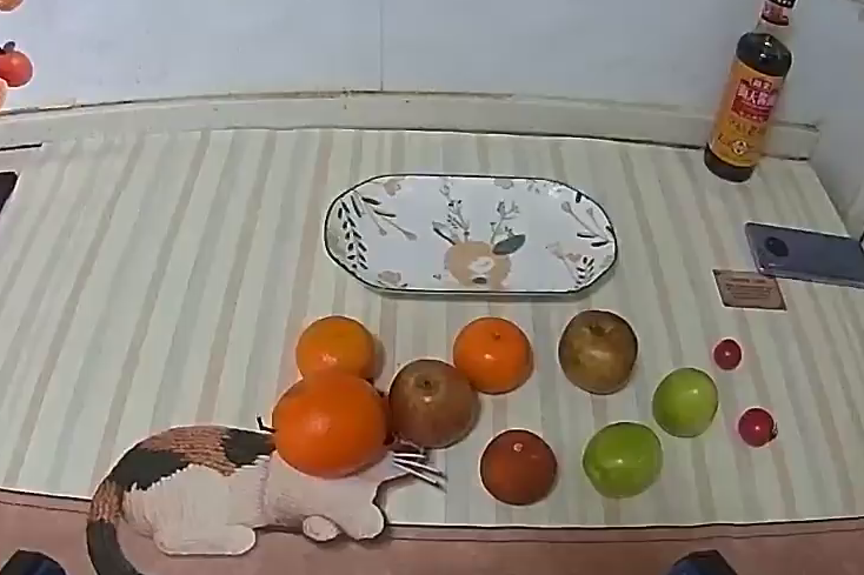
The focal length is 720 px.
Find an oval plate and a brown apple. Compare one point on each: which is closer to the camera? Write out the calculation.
Oval plate: pixel (486, 238), depth: about 68.4 cm
Brown apple: pixel (433, 401), depth: about 52.5 cm
Compare the depths: 52.5 < 68.4
Closer: brown apple
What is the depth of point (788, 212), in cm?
71.8
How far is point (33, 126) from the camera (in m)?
0.805
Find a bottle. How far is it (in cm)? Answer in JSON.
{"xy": [761, 62], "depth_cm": 62.8}
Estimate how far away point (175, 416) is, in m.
0.580
